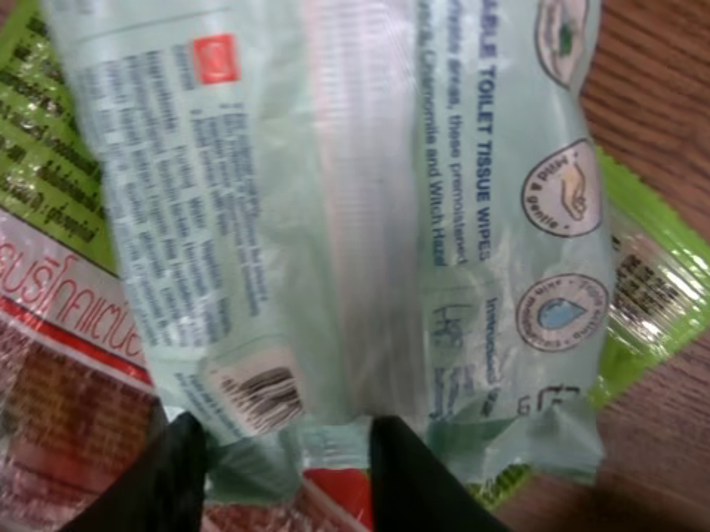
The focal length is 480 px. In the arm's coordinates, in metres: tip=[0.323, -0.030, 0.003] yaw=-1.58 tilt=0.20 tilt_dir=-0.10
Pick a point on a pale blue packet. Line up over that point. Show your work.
Pale blue packet: pixel (339, 141)
Where the gripper would land: (284, 437)
Offset right in the image ≈ 0.007 m
Offset up in the image ≈ 0.057 m
Image right, in the arm's axes = (cos(yaw), sin(yaw)) = (cos(-1.58), sin(-1.58)) = (-0.009, -1.000)
Image up, in the arm's axes = (-sin(yaw), cos(yaw)) = (1.000, -0.009)
Move = offset right × image right + offset up × image up = 0.007 × (-0.009, -1.000) + 0.057 × (1.000, -0.009) = (0.057, -0.008) m
New position = tip + move = (0.323, -0.030) + (0.057, -0.008) = (0.380, -0.038) m
Length of the move = √(0.057² + (-0.008)²) = 0.058 m
Lined up before the move (within 0.02 m)? 0.058 ≥ 0.02, so no
